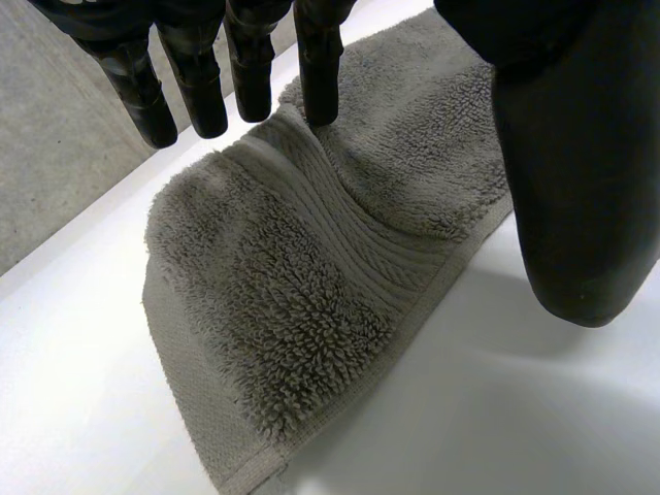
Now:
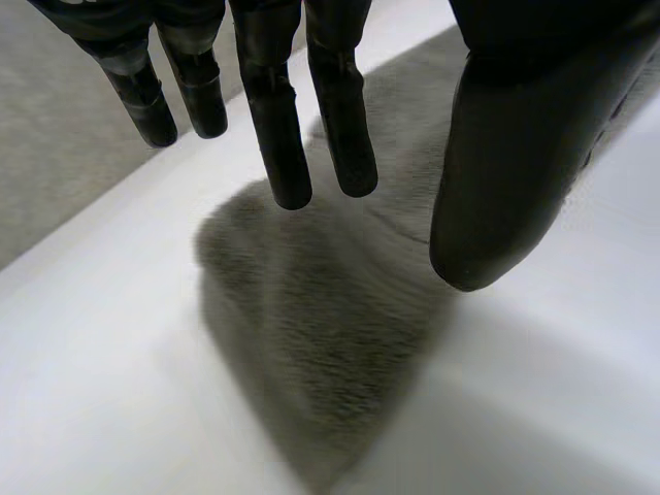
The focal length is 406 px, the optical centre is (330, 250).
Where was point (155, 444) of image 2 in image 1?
[112, 466]
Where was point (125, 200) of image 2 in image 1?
[110, 208]
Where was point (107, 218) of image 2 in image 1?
[91, 226]
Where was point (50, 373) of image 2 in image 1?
[15, 391]
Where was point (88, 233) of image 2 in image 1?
[71, 243]
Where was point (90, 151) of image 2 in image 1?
[75, 160]
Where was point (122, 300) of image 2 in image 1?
[94, 309]
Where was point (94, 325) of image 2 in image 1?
[64, 337]
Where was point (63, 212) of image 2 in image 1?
[50, 224]
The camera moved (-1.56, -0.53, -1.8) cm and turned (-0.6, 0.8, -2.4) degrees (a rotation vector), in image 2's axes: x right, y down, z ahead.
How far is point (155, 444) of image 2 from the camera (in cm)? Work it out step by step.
In image 1: (112, 466)
Lens distortion: small
Corrected for the turn = (112, 466) rotated by (0.6, -0.8, 2.4) degrees = (97, 453)
Shift in x = 97 - 155 = -58 px
Pixels from centre = 97 - 330 = -233 px
Depth = (focal length * move right - pixels from centre * move ahead) / shift = (406 * (-1.56) - (-233) * (-1.8)) / (-58) = (-633.36 - 419.4) / (-58) = -1052.76 / (-58) = 18.2 cm
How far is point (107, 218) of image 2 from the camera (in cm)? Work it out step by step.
In image 1: (91, 226)
Lens distortion: small
Corrected for the turn = (91, 226) rotated by (0.6, -0.8, 2.4) degrees = (84, 211)
Shift in x = 84 - 107 = -23 px
Pixels from centre = 84 - 330 = -246 px
Depth = (focal length * move right - pixels from centre * move ahead) / shift = (406 * (-1.56) - (-246) * (-1.8)) / (-23) = (-633.36 - 442.8) / (-23) = -1076.16 / (-23) = 46.8 cm
